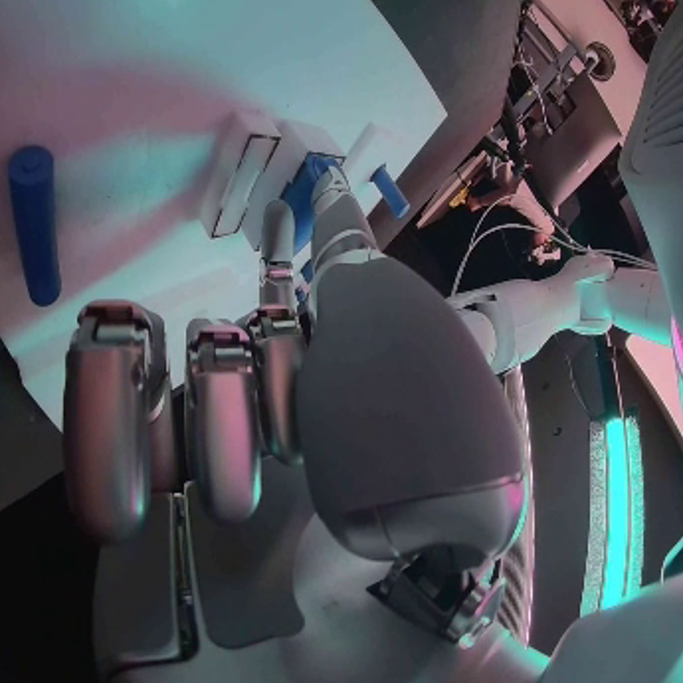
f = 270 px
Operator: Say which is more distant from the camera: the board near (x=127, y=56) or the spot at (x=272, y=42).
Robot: spot at (x=272, y=42)
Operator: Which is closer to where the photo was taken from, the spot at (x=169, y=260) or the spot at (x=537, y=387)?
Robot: spot at (x=169, y=260)
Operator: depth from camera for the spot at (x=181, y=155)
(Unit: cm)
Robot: 8
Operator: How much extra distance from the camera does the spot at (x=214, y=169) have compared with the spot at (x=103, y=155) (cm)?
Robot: 5
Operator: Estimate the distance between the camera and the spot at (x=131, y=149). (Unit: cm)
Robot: 6
